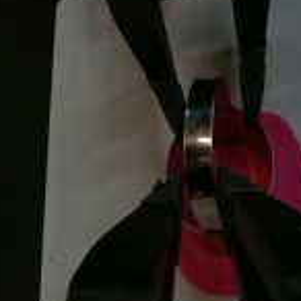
Work out how far the point at (58, 197) is from the camera's viewpoint. [centimetres] Return JSON.
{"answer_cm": 24.2}
The point at (277, 2) is how far from the camera? [centimetres] Return JSON.
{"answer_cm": 24.3}
Camera distance of the point at (248, 291)? [centimetres] Return JSON.
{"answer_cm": 10.8}
Roughly how far is the point at (27, 93) from the point at (277, 2) in the actual scene? [centimetres] Return JSON.
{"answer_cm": 21.9}
What distance separates the point at (264, 236) from the point at (190, 2)? [centimetres] Return JSON.
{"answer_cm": 22.0}
Depth reading at the point at (190, 2)? [centimetres] Return JSON.
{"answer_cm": 27.4}
Distance of the point at (58, 197) relative to the point at (118, 161)? [centimetres] Return JSON.
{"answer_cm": 4.8}
What depth does the camera see the point at (27, 93) at? [centimetres] Return JSON.
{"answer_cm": 29.5}
